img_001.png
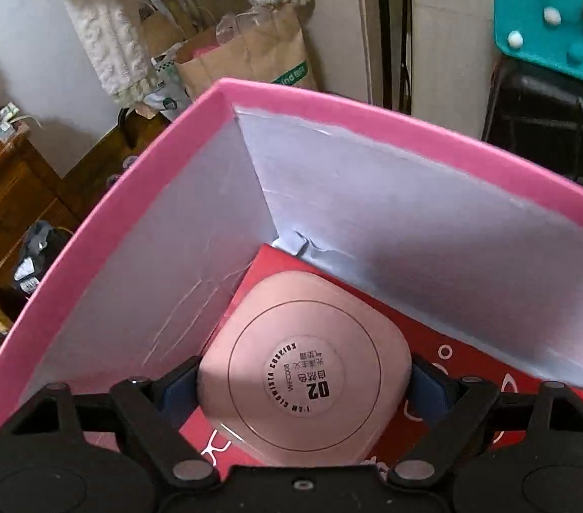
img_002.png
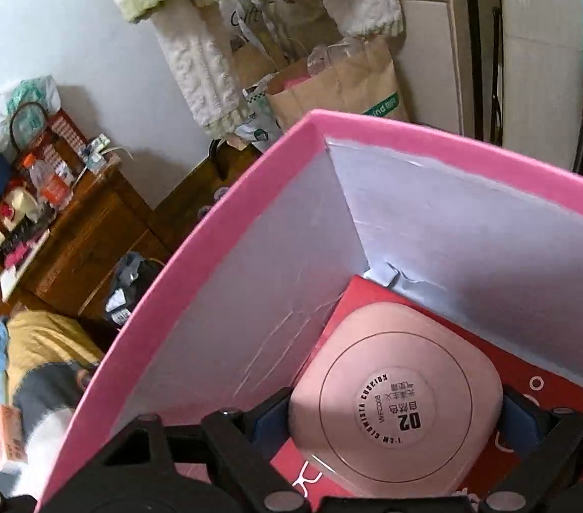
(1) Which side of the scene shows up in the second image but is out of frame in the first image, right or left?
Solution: Left.
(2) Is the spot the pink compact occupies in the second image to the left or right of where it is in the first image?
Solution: Right.
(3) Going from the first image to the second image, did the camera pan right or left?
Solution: Left.
